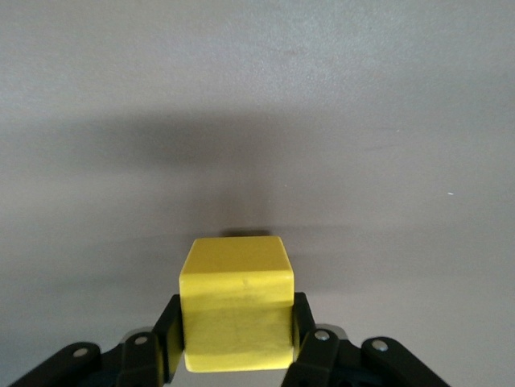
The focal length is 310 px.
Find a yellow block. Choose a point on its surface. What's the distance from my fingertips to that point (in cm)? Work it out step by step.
Where the fingertips would meet: at (238, 308), depth ≈ 16.4 cm
Yellow block: at (235, 280), depth ≈ 13.4 cm
Ahead = object depth - fingertip depth = 13.4 - 16.4 = -3.0 cm
Right of the fingertips ≈ 0.0 cm
Down from the fingertips ≈ -2.3 cm
Distance = √(ahead² + right² + down²) = √((-3.0)² + 0.0² + (-2.3)²) = 3.8 cm
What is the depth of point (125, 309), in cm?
20.7
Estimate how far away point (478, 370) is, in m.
0.227
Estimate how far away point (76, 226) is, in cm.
18.9
